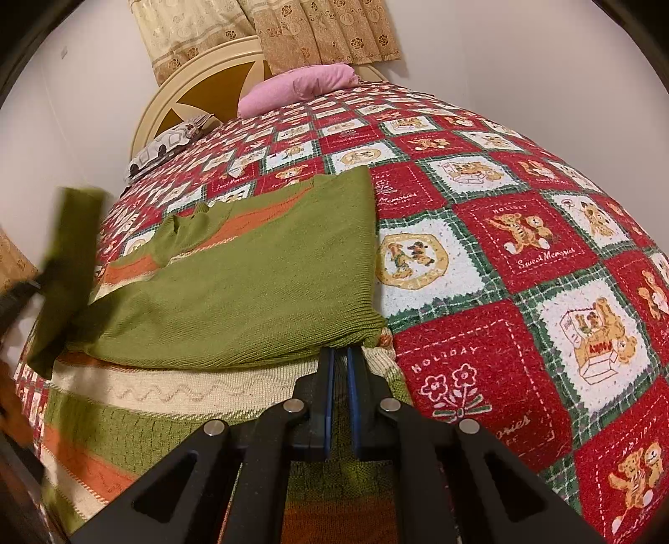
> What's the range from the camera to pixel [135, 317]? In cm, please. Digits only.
17
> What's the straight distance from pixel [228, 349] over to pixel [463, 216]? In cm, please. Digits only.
18
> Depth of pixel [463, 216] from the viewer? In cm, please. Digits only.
16
